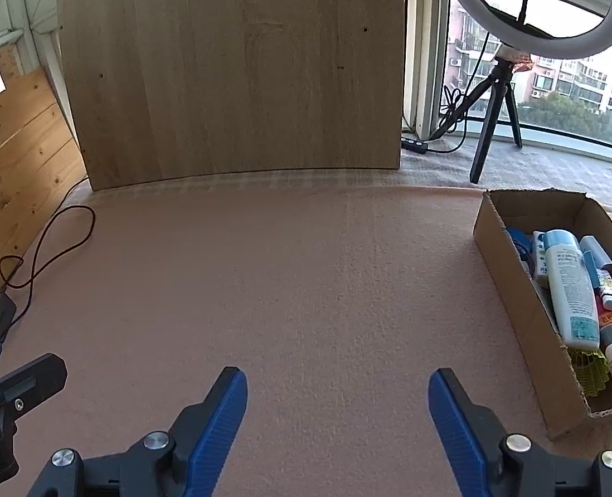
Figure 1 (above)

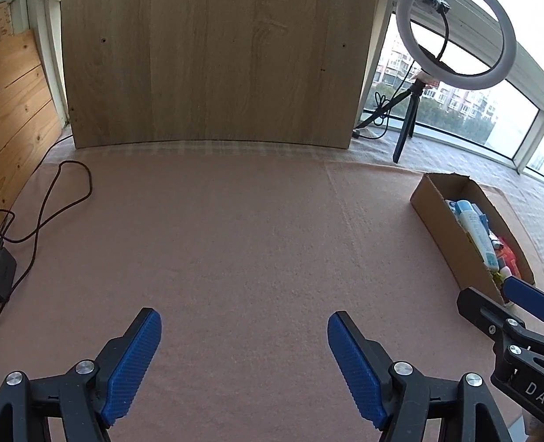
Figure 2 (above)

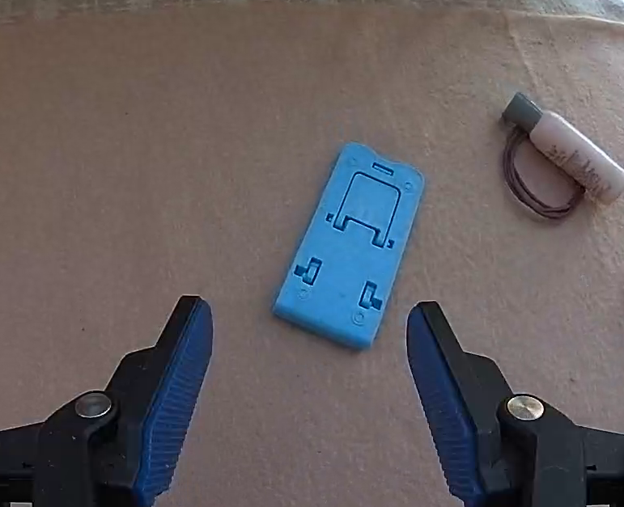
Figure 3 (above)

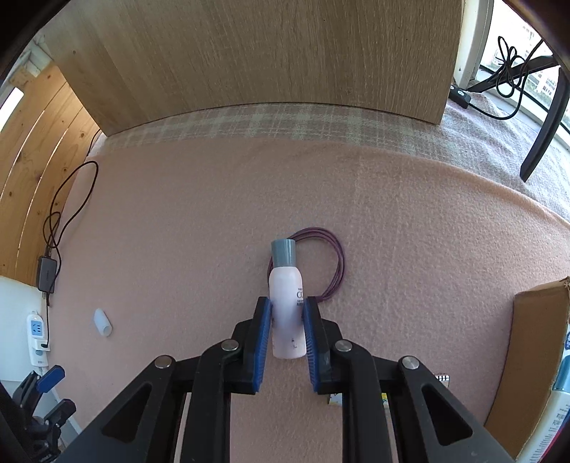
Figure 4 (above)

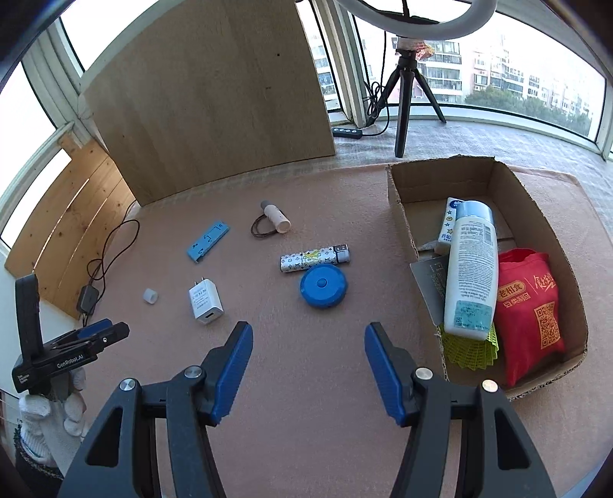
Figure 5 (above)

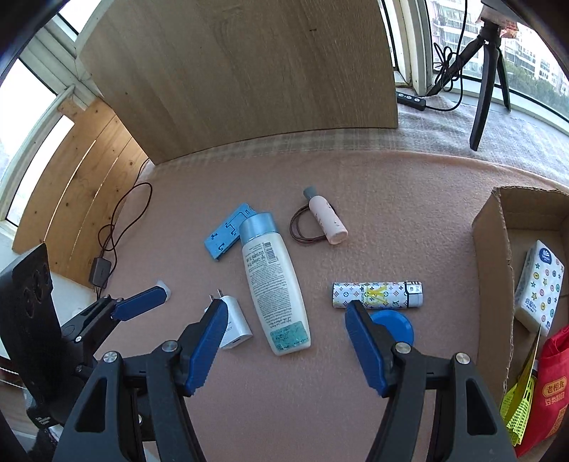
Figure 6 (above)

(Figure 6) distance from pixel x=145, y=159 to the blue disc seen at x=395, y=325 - 0.689 metres
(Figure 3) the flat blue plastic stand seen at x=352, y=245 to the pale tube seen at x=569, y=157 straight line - 0.116 metres
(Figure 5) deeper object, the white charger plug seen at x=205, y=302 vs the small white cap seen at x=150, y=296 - the small white cap
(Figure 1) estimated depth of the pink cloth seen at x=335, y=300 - 0.327 metres
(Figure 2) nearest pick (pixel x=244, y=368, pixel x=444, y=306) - pixel x=244, y=368
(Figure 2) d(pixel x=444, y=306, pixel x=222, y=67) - 0.497 metres
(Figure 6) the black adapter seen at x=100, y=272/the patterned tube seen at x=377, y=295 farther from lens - the black adapter
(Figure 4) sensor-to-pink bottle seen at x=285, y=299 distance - 0.123 metres
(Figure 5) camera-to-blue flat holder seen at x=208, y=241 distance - 0.345 metres
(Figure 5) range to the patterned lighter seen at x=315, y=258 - 0.269 metres
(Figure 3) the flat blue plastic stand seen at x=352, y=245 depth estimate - 0.182 metres
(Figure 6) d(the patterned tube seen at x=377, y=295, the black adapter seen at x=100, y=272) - 0.527 metres
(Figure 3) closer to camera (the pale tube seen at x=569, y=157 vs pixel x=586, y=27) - the pale tube seen at x=569, y=157
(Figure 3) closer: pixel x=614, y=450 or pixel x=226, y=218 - pixel x=614, y=450
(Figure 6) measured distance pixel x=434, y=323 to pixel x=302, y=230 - 0.163 metres
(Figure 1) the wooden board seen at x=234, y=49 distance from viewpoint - 0.411 metres
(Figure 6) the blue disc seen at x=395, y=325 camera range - 0.153 metres
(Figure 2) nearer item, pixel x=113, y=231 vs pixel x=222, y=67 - pixel x=113, y=231
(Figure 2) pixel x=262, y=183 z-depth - 0.409 metres
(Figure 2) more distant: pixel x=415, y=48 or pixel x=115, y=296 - pixel x=415, y=48
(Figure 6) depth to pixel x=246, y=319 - 0.219 metres
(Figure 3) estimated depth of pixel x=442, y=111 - 0.218 metres
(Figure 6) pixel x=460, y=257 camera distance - 0.158 metres
